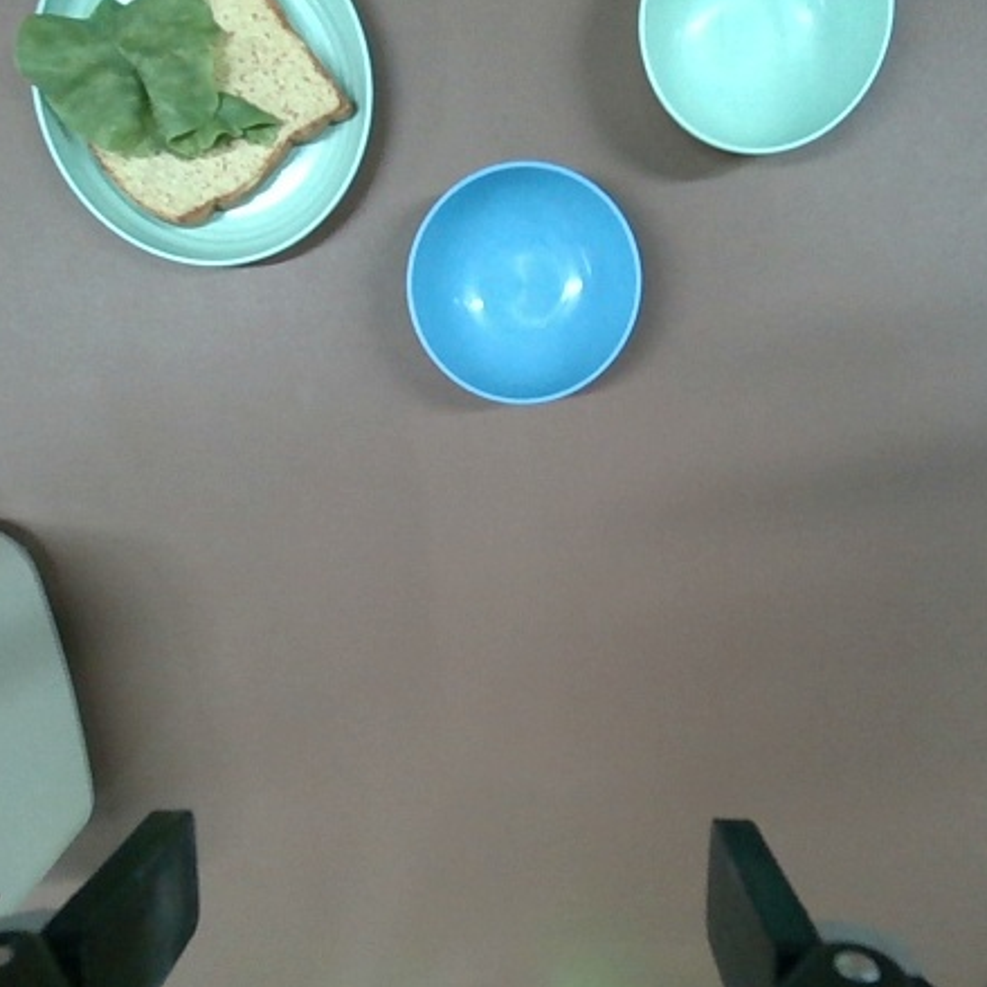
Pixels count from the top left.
Find the true width of the blue bowl at <524, 279>.
Answer: 137 mm
Along the viewing direction, how far away is the blue bowl at <524, 279>?
Answer: 548 mm
